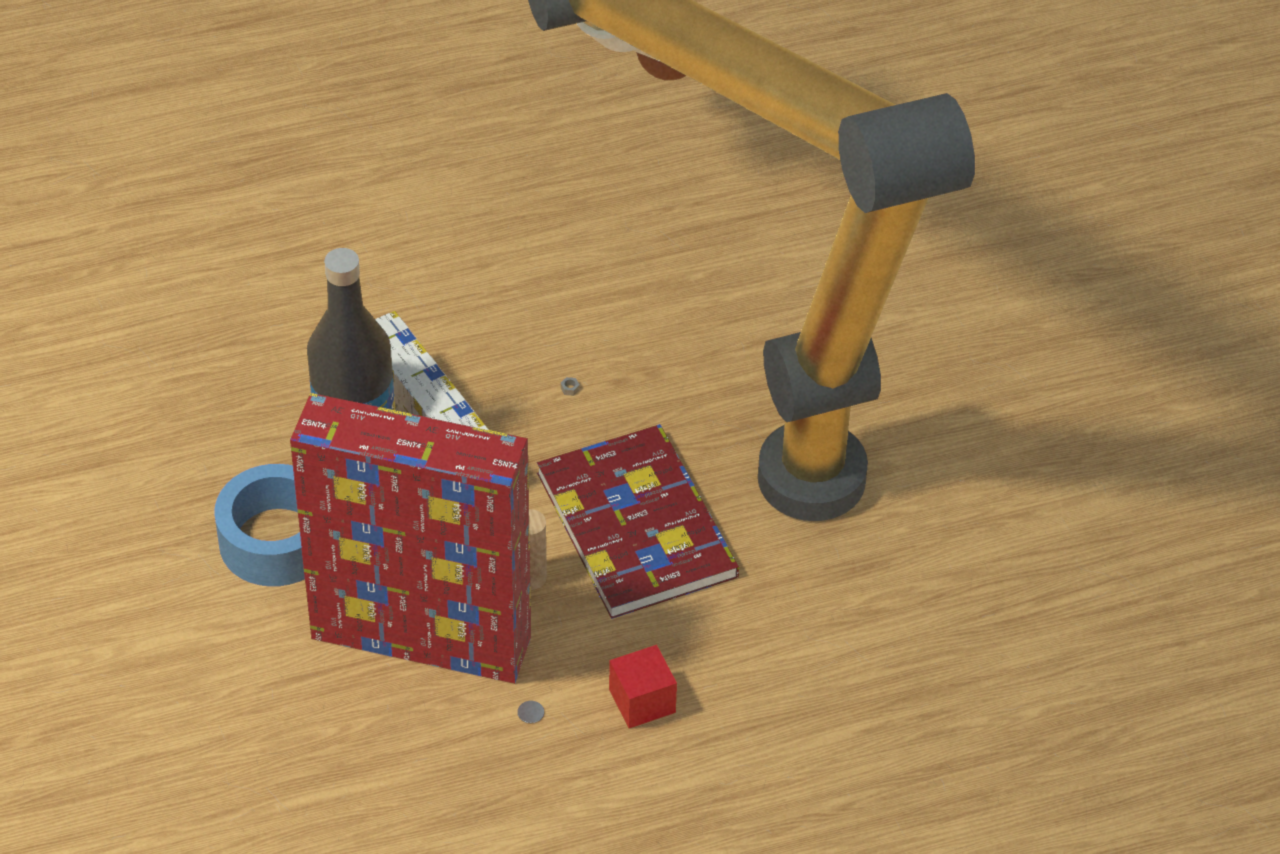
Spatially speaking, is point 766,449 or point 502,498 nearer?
point 502,498

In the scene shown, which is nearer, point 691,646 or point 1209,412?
point 691,646

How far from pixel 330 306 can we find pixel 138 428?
330mm

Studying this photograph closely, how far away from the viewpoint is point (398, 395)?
2.935 m

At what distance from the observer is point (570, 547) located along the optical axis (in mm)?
2908

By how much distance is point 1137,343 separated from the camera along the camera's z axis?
3.086 meters

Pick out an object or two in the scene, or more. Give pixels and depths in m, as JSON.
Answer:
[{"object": "book", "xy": [637, 521], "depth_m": 2.908}, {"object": "box", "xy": [414, 536], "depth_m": 2.677}]

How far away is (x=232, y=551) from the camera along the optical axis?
2.854 metres

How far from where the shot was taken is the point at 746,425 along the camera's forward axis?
3009 millimetres

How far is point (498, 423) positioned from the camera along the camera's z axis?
3005 mm

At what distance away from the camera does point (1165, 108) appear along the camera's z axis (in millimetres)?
3303

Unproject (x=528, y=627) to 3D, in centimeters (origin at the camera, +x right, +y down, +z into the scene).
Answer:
(-10.1, 18.1, 281.5)

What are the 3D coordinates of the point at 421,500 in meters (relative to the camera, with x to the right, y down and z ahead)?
(-0.185, 0.062, 2.636)

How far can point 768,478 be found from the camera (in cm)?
292.3

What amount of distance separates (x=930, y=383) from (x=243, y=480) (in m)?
0.676

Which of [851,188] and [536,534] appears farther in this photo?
[536,534]

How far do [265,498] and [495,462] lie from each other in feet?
1.274

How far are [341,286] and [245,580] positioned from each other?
31.8cm
